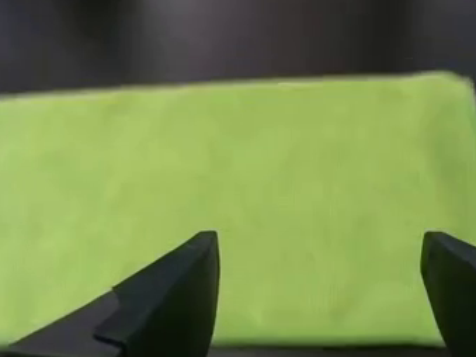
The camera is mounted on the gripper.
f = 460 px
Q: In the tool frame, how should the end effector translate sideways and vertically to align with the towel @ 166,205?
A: Go 0.073m left and 0.041m down.
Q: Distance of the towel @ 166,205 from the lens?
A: Approximately 0.246m.
